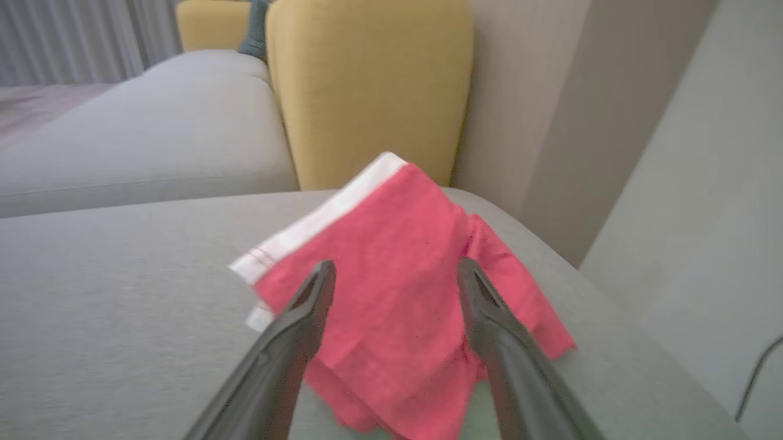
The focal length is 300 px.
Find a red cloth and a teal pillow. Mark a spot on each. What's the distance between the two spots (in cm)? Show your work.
Red cloth: at (395, 370), depth ≈ 15.8 cm
Teal pillow: at (254, 44), depth ≈ 193.5 cm
Difference across the image ≈ 164.9 cm
Depth difference = 193.5 − 15.8 = 177.7 cm
Total distance = √(difference across the image² + depth difference²) = √(164.9² + 177.7²) = 242.4 cm
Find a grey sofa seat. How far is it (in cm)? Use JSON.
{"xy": [126, 337], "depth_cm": 20.3}
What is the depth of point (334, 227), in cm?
18.1
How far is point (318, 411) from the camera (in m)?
0.183
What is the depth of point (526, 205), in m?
0.511
